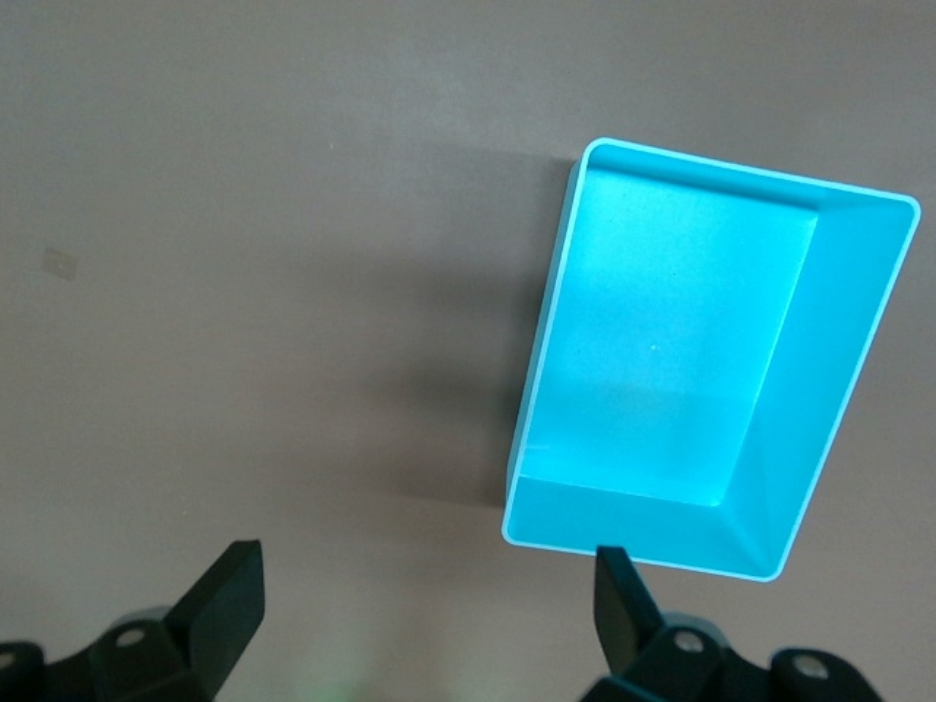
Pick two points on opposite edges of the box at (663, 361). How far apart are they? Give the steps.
Actual size: about 24.5 cm
Opposite edges: (538, 336), (849, 398)
Size in pixels = sqrt((849 - 538)^2 + (398 - 336)^2) = 317 px
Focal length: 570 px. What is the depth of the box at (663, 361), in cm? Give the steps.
Distance = focal length * actual size / size in pixels = 570 * 24.5 / 317 = 44.1 cm
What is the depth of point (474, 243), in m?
0.496
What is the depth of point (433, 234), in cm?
49.4
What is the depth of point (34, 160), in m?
0.476
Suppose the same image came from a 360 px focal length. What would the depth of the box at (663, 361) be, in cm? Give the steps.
Distance = focal length * actual size / size in pixels = 360 * 24.5 / 317 = 27.8 cm
